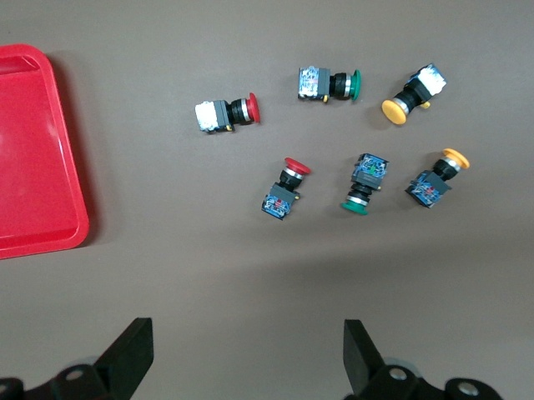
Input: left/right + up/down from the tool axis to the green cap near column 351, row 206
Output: right 4.7 inches; up 1.4 inches
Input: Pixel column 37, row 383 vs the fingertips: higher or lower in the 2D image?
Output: lower
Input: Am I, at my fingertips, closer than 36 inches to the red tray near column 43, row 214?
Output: yes
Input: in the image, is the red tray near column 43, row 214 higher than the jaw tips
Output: yes
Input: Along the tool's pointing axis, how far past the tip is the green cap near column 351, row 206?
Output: 10.6 inches
